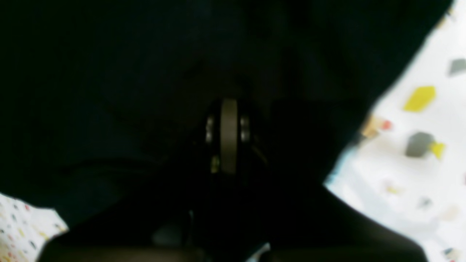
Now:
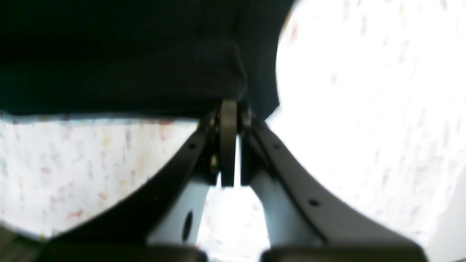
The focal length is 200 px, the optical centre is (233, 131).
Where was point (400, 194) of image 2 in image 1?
out of view
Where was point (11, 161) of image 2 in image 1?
[19, 239]
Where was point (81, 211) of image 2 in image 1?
out of view
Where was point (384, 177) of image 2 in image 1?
out of view
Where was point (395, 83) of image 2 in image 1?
out of view
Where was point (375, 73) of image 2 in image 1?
out of view
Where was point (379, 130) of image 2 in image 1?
out of view
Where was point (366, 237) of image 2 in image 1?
on the gripper
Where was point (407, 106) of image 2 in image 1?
out of view
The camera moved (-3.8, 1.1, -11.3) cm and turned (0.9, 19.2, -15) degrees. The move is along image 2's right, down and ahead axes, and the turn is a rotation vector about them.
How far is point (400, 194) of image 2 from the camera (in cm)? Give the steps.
In image 1: out of view, so can't triangulate
Depth by eye ≈ 24.8 cm
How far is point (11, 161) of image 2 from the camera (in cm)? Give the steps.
In image 1: (19, 239)
Lens distortion: too large to triangulate
Depth by eye ≈ 22.3 cm
